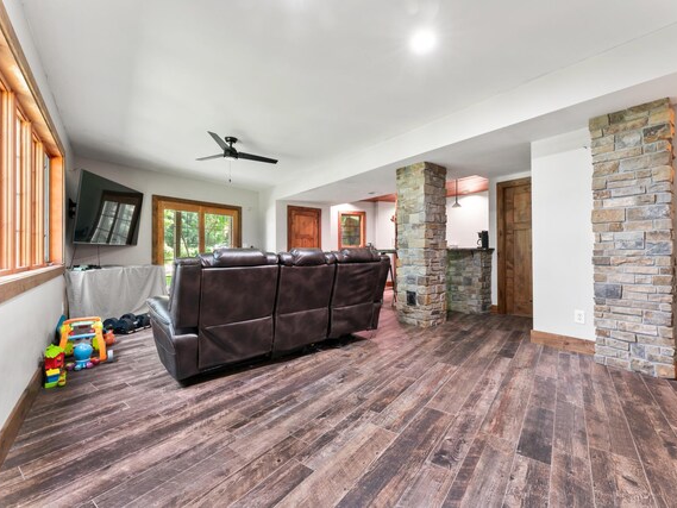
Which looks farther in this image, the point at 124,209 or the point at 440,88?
the point at 124,209

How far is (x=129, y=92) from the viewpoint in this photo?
294 centimetres

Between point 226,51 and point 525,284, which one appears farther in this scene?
point 525,284

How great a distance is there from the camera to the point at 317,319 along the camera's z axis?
287cm

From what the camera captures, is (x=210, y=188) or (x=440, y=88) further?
(x=210, y=188)

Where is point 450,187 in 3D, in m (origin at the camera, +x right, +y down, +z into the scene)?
(2.57, -1.52, 6.71)

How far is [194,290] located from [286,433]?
1114 mm

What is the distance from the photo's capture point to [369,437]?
157 cm

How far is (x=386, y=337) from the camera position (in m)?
3.42

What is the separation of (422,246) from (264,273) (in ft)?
7.55

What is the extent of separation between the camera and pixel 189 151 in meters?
4.55

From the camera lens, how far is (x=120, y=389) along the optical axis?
86.5 inches

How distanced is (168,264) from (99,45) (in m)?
4.13

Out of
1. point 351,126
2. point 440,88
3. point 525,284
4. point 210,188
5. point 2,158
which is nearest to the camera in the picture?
point 2,158

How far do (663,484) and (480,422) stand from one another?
728 mm

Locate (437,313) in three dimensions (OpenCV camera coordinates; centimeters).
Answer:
(136, 81, 401)

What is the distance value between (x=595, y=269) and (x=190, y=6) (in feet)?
12.1

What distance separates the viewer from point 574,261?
288 cm

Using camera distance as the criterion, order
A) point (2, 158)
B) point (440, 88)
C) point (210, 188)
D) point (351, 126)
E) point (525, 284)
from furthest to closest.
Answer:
point (210, 188), point (525, 284), point (351, 126), point (440, 88), point (2, 158)

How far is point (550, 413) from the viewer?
1.76 meters

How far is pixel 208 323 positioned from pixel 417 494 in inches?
67.0

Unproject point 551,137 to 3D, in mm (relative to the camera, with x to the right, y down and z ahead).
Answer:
(2203, -1203, 2990)

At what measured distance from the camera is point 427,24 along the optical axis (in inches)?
78.6
